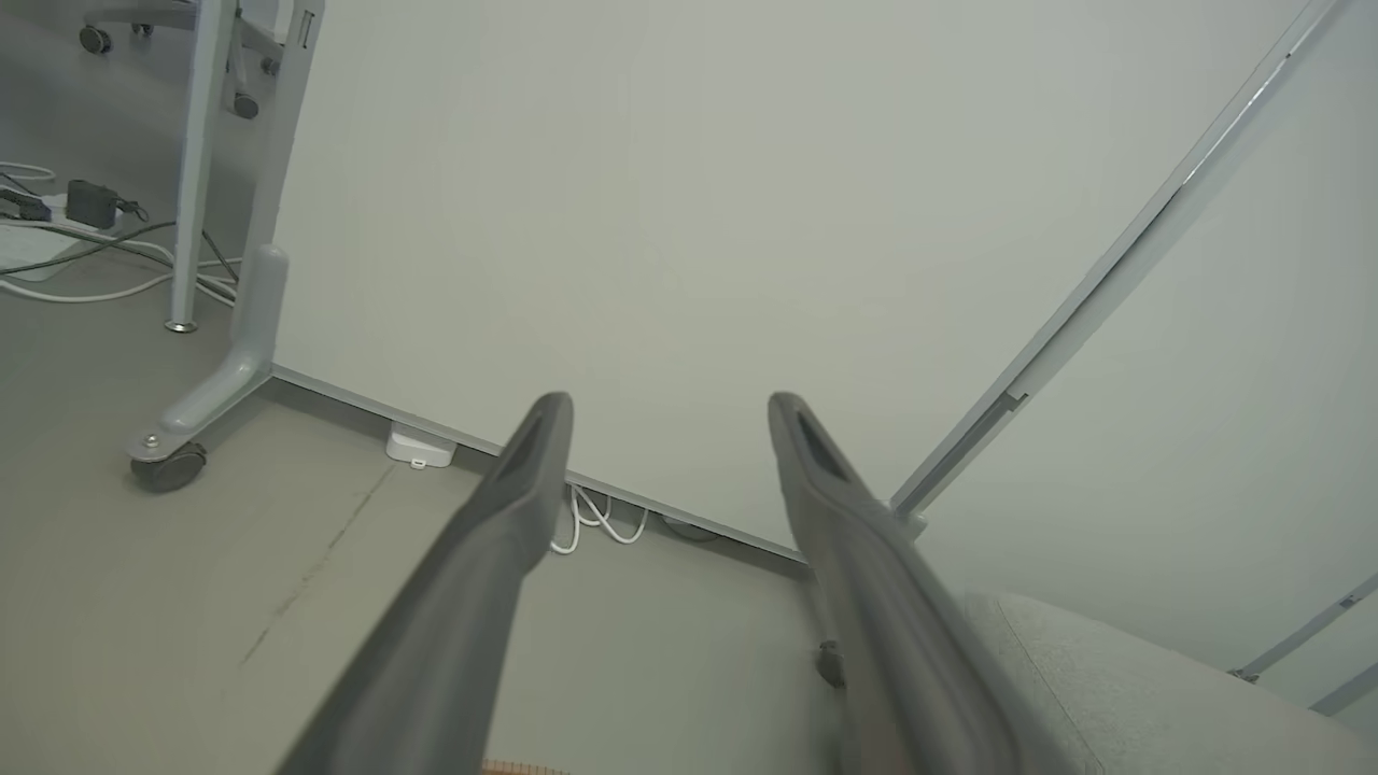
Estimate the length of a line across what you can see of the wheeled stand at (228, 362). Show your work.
Actual size ≈ 28.8 cm
Endpoints: (148, 487), (286, 273)
Size in pixels = √((286 - 148)² + (487 - 273)²) = 255 px
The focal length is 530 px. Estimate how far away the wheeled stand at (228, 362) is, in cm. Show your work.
Depth = focal length × actual size / size in pixels = 530 × 28.8 / 255 = 59.9 cm
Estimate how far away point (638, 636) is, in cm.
73.2
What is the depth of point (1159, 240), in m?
0.697
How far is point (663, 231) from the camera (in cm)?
65.9
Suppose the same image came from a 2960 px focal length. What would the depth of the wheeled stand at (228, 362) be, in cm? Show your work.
Depth = focal length × actual size / size in pixels = 2960 × 28.8 / 255 = 334.3 cm
